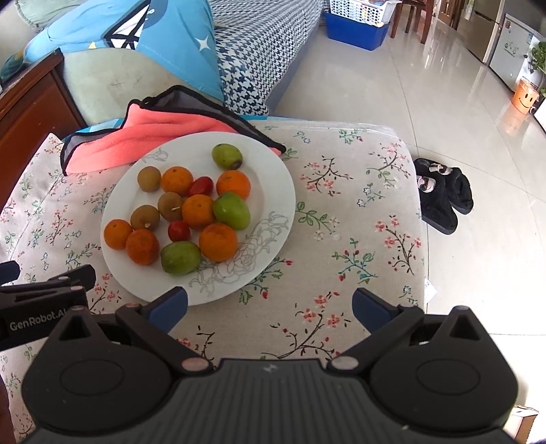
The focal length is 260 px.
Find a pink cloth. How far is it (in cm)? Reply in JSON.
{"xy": [146, 130], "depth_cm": 28.4}
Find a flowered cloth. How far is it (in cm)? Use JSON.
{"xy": [355, 233], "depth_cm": 23.1}
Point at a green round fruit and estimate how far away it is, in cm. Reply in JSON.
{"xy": [181, 258], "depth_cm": 19.5}
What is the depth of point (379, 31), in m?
1.065
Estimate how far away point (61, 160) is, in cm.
31.0
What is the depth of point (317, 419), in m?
0.039
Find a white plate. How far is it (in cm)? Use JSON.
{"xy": [272, 199], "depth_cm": 23.7}
